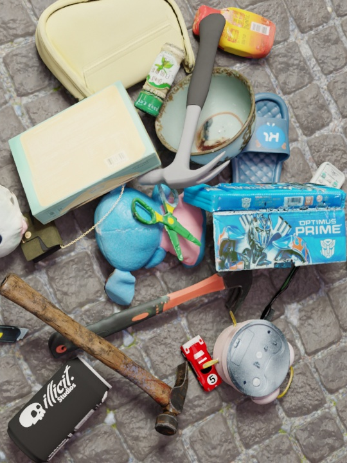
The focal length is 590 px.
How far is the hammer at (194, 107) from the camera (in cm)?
88.2
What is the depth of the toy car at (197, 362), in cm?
94.1
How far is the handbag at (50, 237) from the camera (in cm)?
86.3
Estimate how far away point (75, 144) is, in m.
0.834
